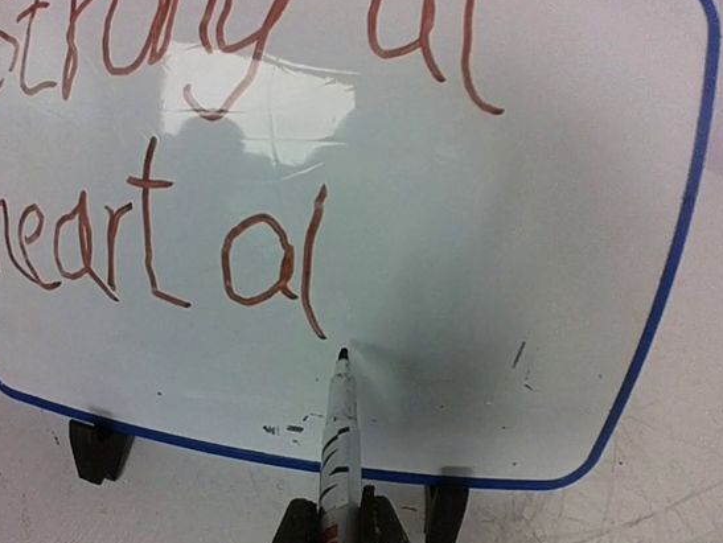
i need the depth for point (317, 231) Somewhere near 14.2 cm.
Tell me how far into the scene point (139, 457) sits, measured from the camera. The depth is 19.0 cm.
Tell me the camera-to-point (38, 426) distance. Close to 19.2 cm.
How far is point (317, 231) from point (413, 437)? Approximately 8.7 cm.
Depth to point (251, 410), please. About 16.7 cm.
